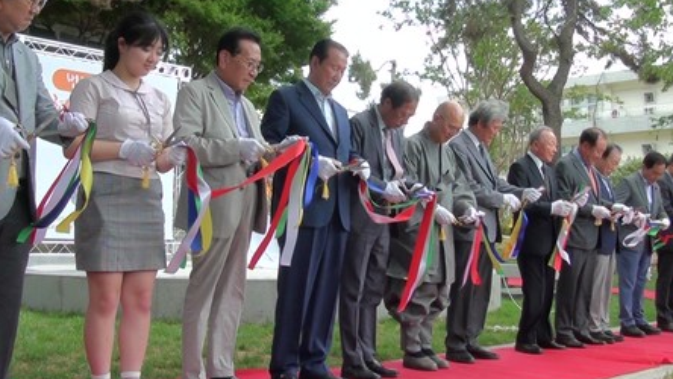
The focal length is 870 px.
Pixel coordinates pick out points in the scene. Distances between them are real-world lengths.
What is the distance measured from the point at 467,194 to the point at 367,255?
3.62ft

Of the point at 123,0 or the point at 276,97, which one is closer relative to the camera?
the point at 276,97

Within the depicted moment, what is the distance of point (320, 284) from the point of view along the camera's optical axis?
4.53 metres

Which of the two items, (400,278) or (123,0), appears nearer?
(400,278)

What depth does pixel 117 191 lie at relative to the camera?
3.53 metres

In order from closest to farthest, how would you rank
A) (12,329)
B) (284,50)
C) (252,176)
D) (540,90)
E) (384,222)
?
1. (12,329)
2. (252,176)
3. (384,222)
4. (540,90)
5. (284,50)

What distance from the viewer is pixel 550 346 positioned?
6.68 m

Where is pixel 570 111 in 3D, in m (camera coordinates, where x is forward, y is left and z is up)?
(25.04, -6.82, 2.27)

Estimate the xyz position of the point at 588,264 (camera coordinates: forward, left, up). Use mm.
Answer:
(6987, -2045, -609)

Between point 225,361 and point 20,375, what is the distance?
1207 mm

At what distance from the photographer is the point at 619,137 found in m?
46.3

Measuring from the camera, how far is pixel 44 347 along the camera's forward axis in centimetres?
546

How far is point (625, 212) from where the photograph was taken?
707cm

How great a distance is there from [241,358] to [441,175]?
173 centimetres

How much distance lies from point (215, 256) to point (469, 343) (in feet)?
8.51

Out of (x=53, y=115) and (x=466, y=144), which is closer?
(x=53, y=115)

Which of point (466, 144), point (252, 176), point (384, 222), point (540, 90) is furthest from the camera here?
point (540, 90)

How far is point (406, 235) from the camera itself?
5.42 meters

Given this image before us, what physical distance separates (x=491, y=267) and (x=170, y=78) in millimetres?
5631

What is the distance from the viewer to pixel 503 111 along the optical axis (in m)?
6.07

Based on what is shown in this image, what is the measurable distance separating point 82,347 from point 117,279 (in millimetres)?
2249

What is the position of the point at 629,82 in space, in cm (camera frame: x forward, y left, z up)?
(4862, -1666, 607)

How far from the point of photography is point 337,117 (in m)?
4.68
